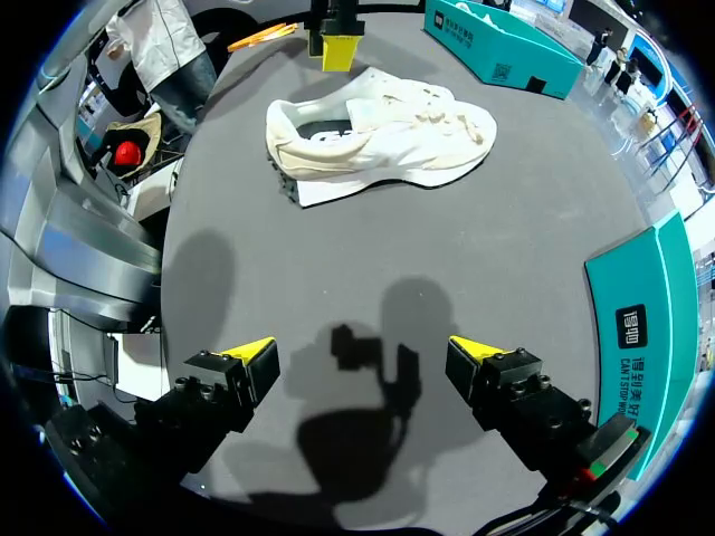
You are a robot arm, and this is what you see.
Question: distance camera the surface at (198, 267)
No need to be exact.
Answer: around 26 cm

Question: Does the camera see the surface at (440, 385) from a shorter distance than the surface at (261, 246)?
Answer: yep

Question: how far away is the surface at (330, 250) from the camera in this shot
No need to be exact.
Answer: around 26 cm

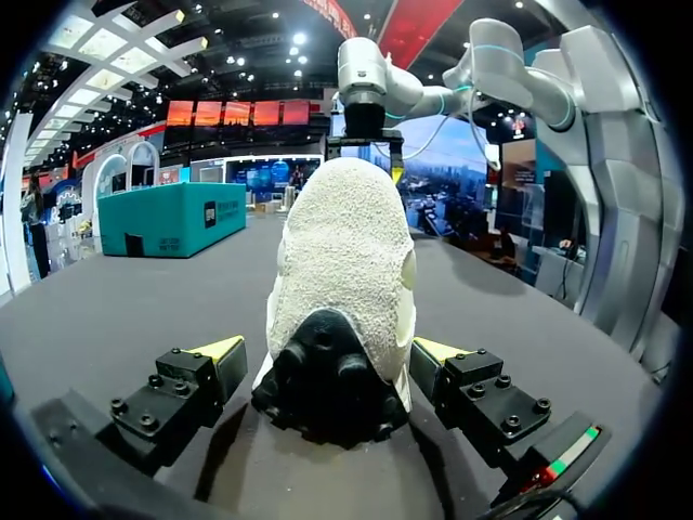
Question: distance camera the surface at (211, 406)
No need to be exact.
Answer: around 6 cm

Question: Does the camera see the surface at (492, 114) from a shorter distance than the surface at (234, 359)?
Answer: nope

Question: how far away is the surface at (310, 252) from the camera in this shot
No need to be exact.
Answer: around 8 cm

